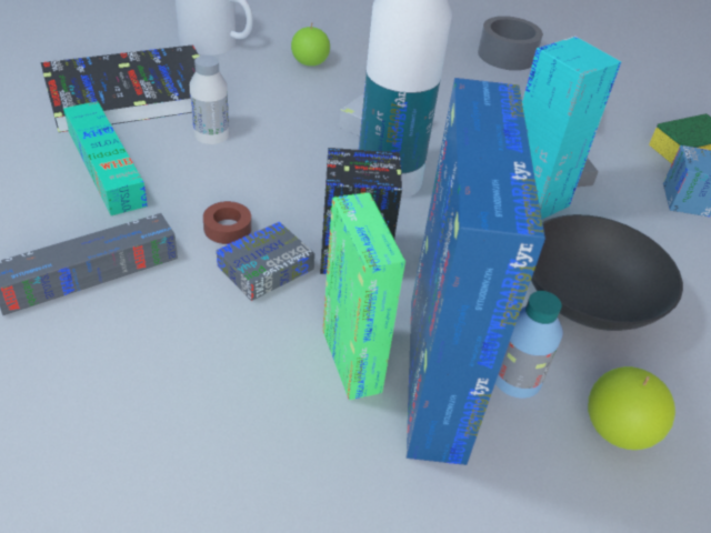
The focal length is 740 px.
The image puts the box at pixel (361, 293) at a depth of 61 centimeters.
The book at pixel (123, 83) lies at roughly 104 centimeters from the camera.
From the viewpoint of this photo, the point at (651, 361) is 78 centimeters away.
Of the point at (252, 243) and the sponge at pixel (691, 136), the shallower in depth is the point at (252, 243).
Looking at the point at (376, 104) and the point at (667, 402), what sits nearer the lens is the point at (667, 402).
